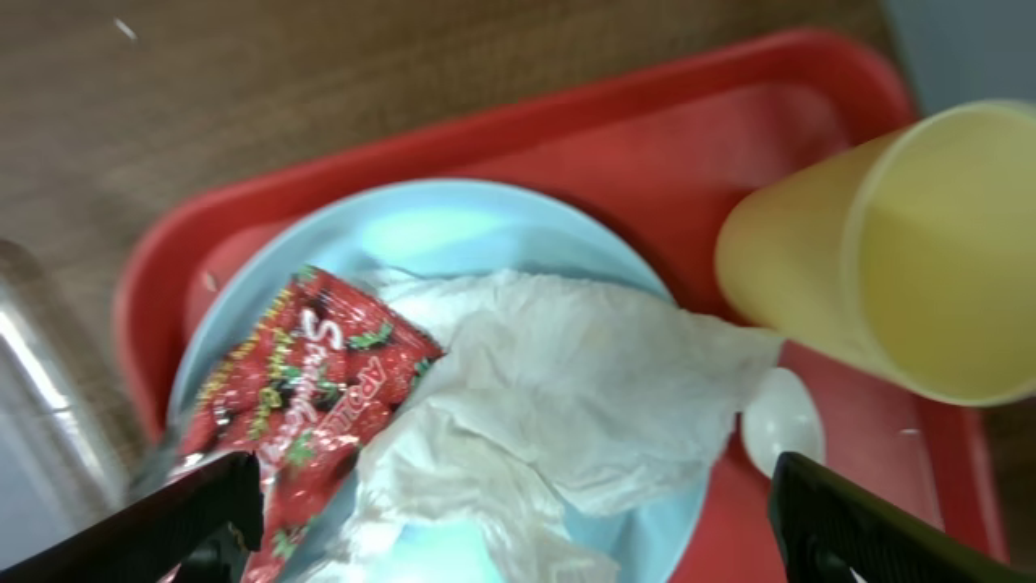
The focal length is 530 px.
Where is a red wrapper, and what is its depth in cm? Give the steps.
Location: (300, 397)
Edge pixels: (214, 367), (348, 468)
Apparent span = sqrt((348 - 214)^2 + (468 - 367)^2) = 168 px
Physical span: about 5.6 cm
Distance from the camera = focal length * physical span / apparent span = 530 * 5.6 / 168 = 17.7 cm
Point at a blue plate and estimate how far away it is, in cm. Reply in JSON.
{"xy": [421, 227], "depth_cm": 18.8}
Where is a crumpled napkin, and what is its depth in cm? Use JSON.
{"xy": [567, 405], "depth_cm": 18.4}
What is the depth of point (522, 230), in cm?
19.6
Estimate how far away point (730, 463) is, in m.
0.219
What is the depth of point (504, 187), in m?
0.184
